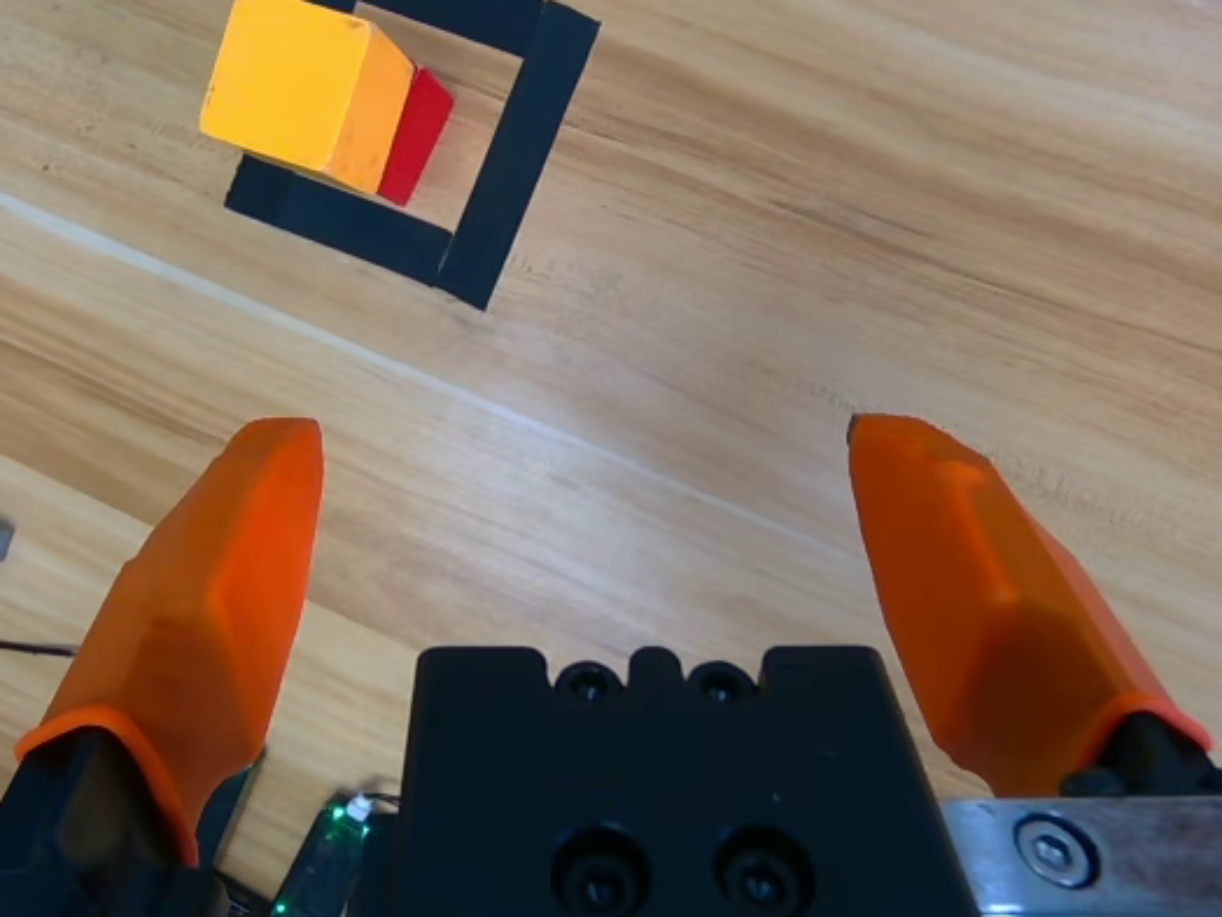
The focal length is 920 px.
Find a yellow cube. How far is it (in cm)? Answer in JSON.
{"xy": [308, 85], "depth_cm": 23.4}
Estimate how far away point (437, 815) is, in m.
0.069
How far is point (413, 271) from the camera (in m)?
0.315
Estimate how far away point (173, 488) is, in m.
0.332
